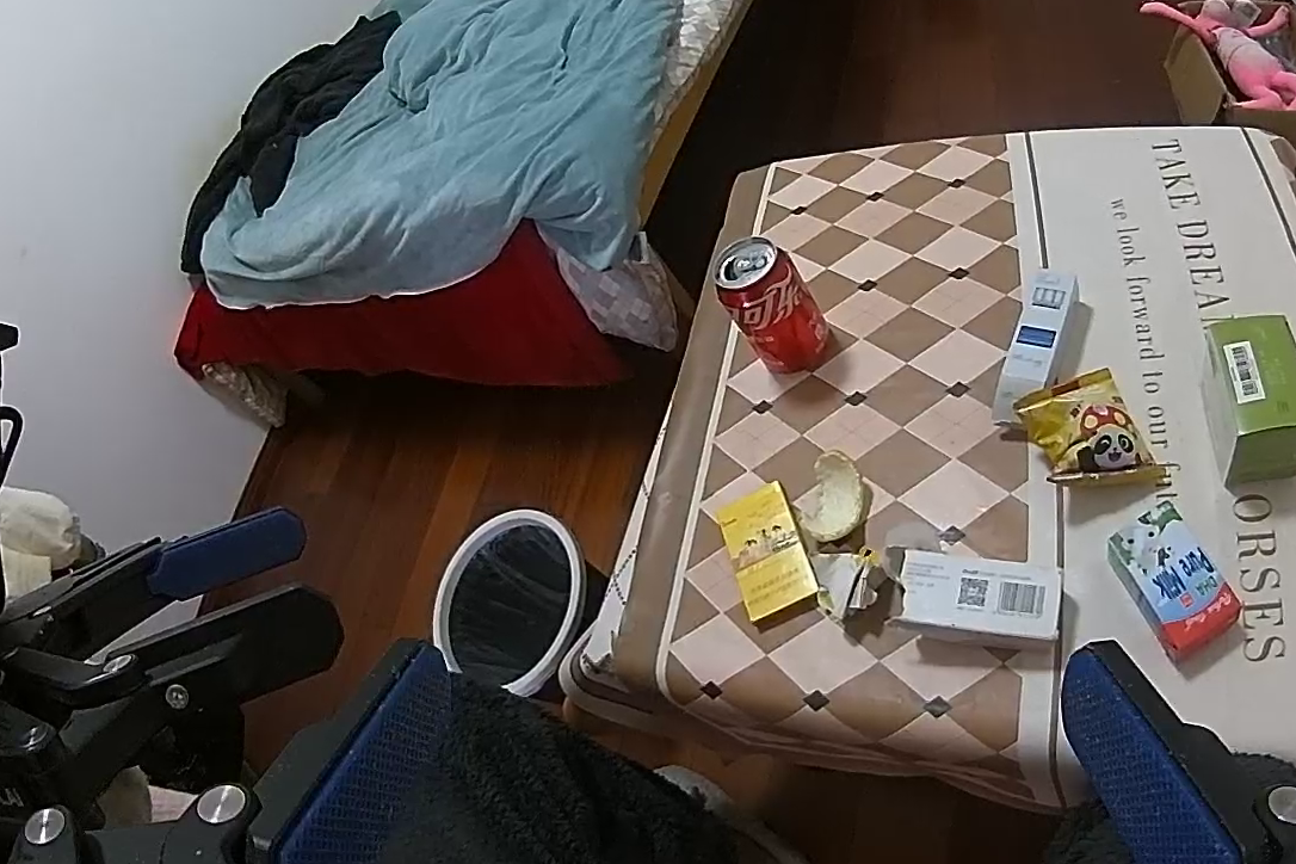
Can I get the width of the red can? Reply in plain English.
Probably around 61 mm.
Do you think the panda snack bag at column 1081, row 424 or the red can is closer to the camera? Reply in plain English.
The panda snack bag, by the look of it.
Depth to the barcode label at column 1240, row 359, please. Reply in plain English.
Its depth is about 389 mm.
how far is it the barcode label at column 1240, row 359 to the red can at column 757, row 283
Reply in plain English.
I'd say 347 mm.
